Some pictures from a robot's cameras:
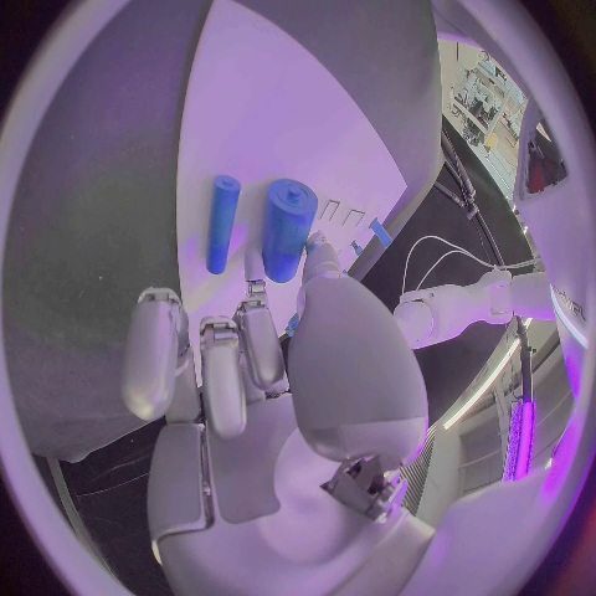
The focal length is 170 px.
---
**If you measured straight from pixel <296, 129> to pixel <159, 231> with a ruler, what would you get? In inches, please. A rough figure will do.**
4 inches.

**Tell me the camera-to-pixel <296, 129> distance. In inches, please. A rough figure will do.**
3 inches.

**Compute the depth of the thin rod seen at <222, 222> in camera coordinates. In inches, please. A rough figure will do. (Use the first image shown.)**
3 inches.

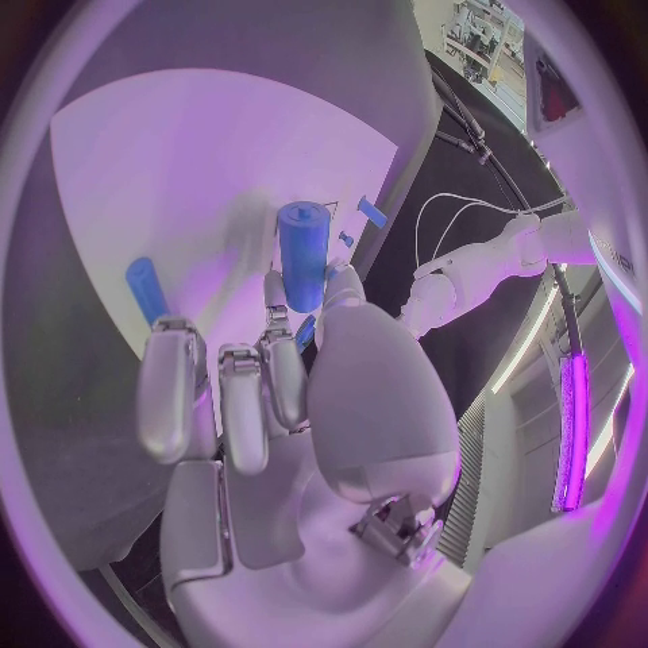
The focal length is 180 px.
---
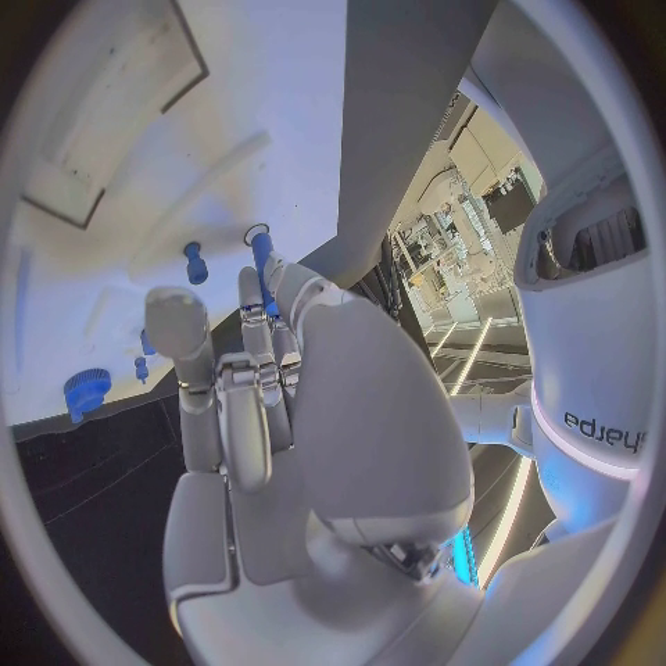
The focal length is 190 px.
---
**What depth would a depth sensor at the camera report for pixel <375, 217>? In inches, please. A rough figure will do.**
10 inches.

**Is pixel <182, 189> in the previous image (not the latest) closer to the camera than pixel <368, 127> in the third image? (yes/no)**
Yes.

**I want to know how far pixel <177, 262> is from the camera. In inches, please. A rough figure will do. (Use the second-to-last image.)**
3 inches.

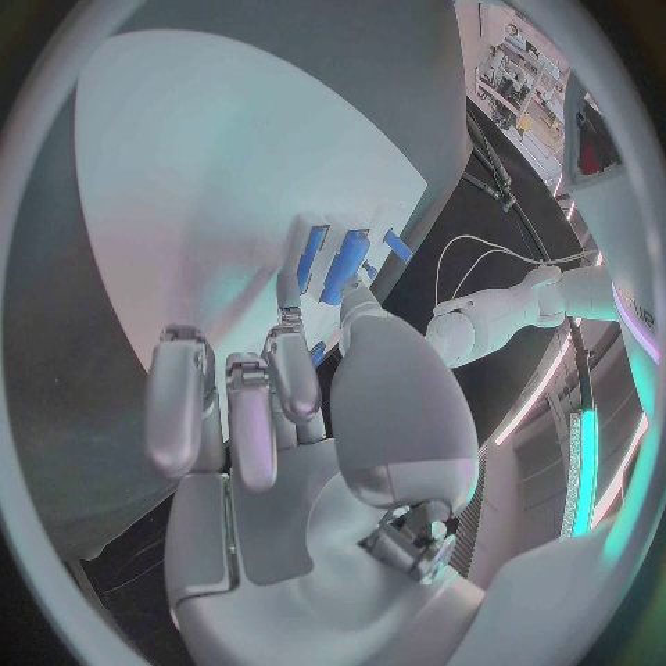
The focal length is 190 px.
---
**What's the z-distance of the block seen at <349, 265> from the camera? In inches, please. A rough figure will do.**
6 inches.

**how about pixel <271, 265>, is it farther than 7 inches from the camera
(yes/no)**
No.

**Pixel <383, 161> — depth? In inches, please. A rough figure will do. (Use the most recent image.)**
5 inches.

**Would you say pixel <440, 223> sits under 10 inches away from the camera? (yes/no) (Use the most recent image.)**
No.

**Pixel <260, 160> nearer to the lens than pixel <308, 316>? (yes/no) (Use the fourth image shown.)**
Yes.

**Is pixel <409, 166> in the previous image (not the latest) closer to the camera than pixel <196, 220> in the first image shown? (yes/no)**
No.

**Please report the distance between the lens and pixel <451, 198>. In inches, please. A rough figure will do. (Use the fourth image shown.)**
21 inches.

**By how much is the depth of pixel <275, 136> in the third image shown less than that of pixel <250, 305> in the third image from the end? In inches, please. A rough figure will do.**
4 inches.

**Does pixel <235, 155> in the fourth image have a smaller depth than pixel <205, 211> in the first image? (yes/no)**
Yes.

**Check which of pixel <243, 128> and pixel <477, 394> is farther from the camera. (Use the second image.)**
Pixel <477, 394>.

